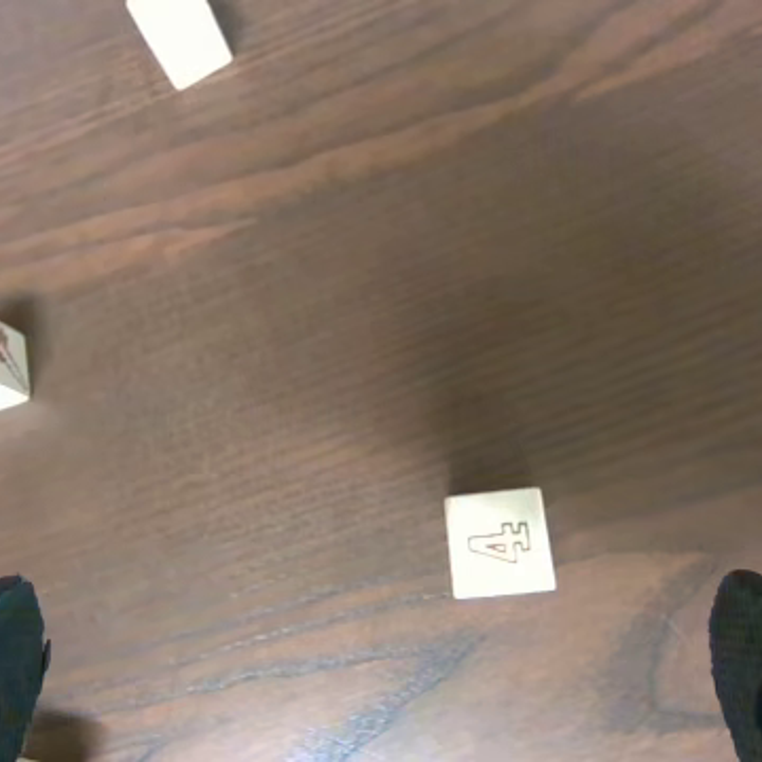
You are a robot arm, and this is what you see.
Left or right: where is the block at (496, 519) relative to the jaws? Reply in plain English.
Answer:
Relative to my fingers, the block at (496, 519) is on my right.
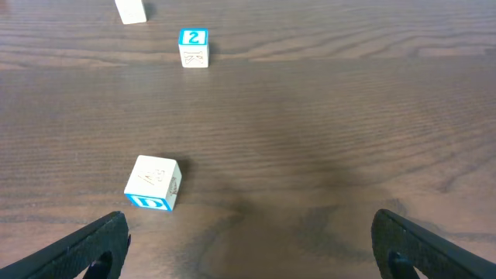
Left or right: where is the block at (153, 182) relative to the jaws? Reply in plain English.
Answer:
Relative to my fingers, the block at (153, 182) is on my left.
